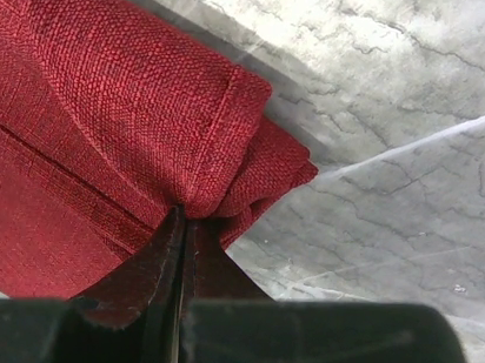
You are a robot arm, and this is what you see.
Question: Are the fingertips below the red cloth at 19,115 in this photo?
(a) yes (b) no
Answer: a

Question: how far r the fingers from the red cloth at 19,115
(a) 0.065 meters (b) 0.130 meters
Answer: a

